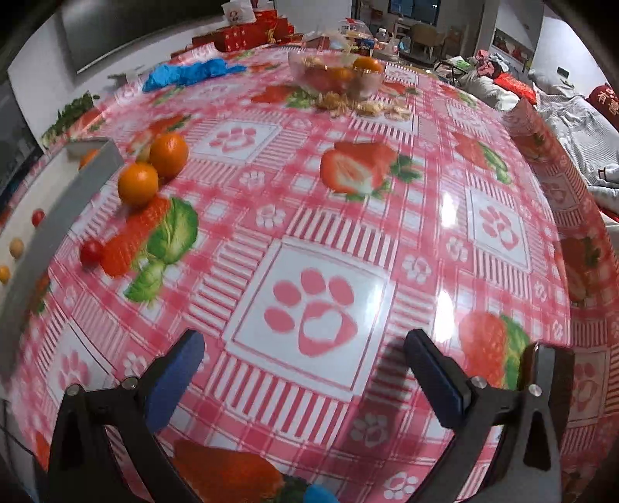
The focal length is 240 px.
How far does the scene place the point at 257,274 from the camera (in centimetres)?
12.9

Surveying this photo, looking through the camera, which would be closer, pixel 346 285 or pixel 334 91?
pixel 346 285

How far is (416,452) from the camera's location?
0.270ft

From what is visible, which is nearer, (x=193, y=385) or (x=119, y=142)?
(x=193, y=385)

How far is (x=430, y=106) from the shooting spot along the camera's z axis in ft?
0.837

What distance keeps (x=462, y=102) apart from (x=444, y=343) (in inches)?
17.78

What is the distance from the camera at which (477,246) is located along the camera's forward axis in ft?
0.461

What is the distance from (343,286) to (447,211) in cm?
10.7

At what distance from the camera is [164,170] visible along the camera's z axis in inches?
6.16

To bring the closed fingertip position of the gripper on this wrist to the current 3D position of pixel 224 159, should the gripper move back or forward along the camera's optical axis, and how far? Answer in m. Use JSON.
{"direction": "forward", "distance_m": 0.050}

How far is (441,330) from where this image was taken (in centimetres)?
11.3

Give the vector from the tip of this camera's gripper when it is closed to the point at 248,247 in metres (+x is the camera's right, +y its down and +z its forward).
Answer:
(-0.033, -0.047, 0.009)

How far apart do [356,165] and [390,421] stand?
0.176m

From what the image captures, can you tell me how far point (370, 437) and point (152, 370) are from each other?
101mm

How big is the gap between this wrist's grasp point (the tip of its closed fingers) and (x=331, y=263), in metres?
0.040

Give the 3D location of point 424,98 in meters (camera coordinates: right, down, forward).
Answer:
(0.191, -0.262, 0.271)

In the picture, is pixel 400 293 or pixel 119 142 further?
pixel 119 142

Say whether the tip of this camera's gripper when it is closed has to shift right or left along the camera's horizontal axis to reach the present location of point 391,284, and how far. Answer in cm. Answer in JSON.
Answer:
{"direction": "right", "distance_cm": 4.8}

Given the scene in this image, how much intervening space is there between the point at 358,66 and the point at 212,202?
0.251 m

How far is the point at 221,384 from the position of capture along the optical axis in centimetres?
10.1

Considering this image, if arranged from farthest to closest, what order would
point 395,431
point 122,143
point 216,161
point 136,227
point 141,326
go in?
point 122,143 → point 216,161 → point 136,227 → point 141,326 → point 395,431

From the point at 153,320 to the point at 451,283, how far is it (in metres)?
0.180

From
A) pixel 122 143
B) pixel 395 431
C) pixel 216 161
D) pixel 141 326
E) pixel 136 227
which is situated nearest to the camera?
pixel 395 431

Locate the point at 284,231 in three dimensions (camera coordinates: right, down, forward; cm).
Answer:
(-1.2, -2.0, 14.3)

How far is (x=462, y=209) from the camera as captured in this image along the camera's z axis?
6.18 inches

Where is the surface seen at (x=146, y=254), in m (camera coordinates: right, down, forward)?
(-0.106, -0.007, 0.136)

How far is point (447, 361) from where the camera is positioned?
76mm
